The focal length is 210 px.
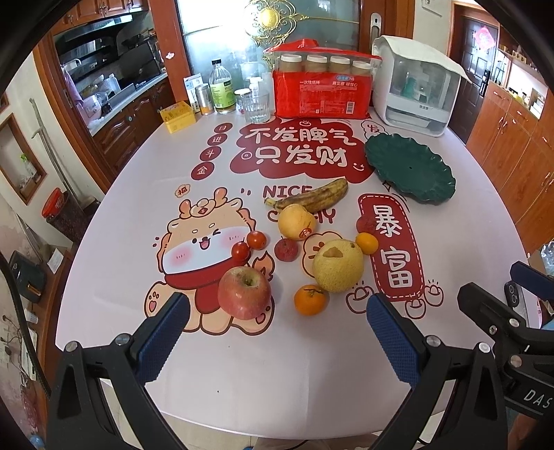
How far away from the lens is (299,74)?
435 millimetres

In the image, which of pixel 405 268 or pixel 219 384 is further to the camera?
pixel 405 268

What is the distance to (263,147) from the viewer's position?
0.48m

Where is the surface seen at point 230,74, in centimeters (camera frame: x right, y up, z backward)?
(-14.8, 51.9, -53.6)

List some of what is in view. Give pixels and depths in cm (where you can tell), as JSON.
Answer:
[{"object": "glass", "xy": [255, 107]}, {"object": "yellow box", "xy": [177, 117], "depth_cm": 55.8}, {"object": "brown-spotted banana", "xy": [313, 199], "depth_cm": 33.5}, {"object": "white appliance", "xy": [414, 85], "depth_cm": 40.3}, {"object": "red apple", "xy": [244, 293], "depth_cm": 23.6}, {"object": "yellow pear", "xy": [338, 266], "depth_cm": 24.6}]

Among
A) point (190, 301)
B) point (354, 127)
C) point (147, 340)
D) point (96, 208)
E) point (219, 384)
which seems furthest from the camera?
point (96, 208)

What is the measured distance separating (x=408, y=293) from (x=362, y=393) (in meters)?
0.16

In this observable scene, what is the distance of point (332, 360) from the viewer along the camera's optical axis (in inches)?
9.07

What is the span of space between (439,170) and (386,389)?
0.49 meters

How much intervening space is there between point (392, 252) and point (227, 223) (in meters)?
0.28

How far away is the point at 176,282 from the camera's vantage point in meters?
0.30

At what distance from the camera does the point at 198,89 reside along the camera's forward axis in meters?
0.56

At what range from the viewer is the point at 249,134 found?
52.2 centimetres

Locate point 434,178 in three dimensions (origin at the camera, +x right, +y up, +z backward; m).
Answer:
(0.371, 0.131, -0.383)

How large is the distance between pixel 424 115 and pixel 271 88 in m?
0.46

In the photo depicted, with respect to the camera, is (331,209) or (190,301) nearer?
(190,301)

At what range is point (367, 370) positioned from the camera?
0.22m

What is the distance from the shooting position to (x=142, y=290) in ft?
0.97
